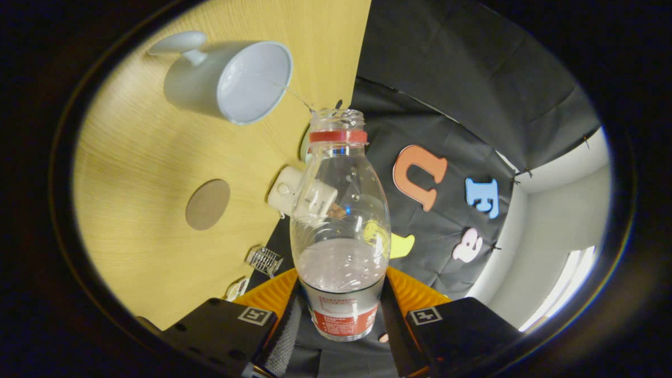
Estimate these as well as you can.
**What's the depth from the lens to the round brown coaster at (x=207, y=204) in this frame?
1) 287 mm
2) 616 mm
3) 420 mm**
1)

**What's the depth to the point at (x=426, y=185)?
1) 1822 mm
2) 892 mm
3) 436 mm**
2)

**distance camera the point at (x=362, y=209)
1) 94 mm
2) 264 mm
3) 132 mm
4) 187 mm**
1)

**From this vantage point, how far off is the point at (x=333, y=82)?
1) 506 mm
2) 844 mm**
1)

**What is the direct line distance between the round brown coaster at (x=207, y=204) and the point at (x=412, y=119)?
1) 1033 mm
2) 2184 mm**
1)

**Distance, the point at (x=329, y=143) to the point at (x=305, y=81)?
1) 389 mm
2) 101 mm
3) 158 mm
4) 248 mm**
1)

